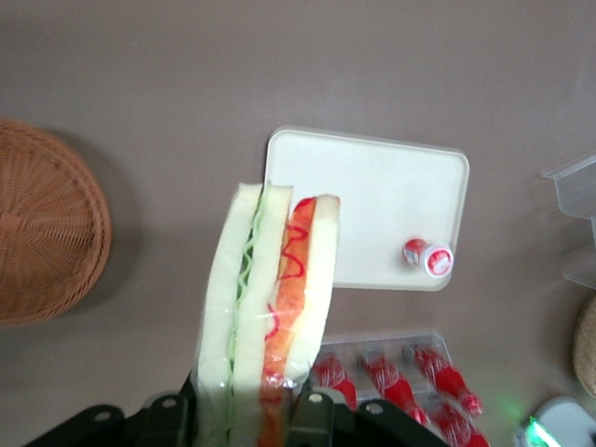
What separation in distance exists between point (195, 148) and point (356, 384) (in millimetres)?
501

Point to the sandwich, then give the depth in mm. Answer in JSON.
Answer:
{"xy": [270, 290], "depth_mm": 134}

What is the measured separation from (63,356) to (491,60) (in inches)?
35.34

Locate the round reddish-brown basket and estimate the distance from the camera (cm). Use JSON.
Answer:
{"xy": [41, 233], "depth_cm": 53.8}

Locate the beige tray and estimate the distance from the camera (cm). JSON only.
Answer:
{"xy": [372, 200], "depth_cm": 64.7}

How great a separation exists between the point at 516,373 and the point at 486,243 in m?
0.32

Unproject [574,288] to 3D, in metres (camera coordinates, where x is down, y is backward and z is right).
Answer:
(0.130, -0.773, 0.590)

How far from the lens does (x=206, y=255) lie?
61.1cm

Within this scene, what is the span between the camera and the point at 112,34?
0.53 metres

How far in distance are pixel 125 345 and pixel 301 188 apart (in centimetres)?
40.3

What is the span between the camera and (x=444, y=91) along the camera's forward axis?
0.64m

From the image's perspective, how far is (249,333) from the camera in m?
0.13

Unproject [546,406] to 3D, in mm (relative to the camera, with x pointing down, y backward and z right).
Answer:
(405, -815, 557)

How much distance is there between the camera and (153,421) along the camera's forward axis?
97 millimetres

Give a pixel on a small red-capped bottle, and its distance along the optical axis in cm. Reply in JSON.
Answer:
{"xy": [428, 257], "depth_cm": 60.6}

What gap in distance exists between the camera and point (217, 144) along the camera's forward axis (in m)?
0.58

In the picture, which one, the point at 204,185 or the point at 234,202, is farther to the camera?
the point at 204,185

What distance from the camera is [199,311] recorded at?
0.63 m

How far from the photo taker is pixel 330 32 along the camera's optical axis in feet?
1.91

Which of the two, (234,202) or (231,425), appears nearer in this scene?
(231,425)

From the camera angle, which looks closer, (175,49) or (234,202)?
(234,202)
